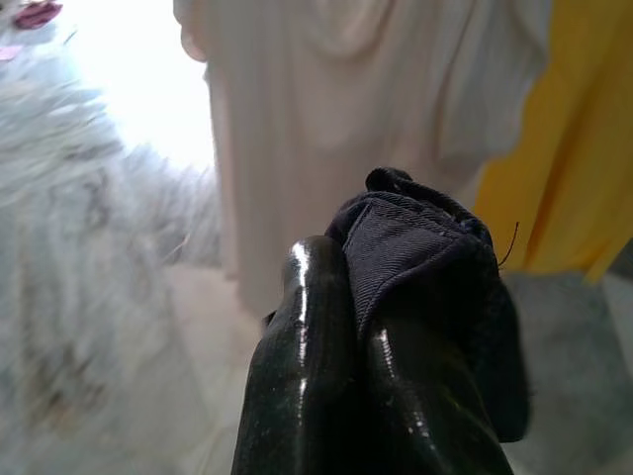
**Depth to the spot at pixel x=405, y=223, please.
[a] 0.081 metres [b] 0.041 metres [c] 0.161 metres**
[a] 0.081 metres

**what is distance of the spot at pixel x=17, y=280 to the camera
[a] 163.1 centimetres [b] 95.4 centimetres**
[b] 95.4 centimetres

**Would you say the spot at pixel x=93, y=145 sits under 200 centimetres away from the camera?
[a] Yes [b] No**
[a] Yes

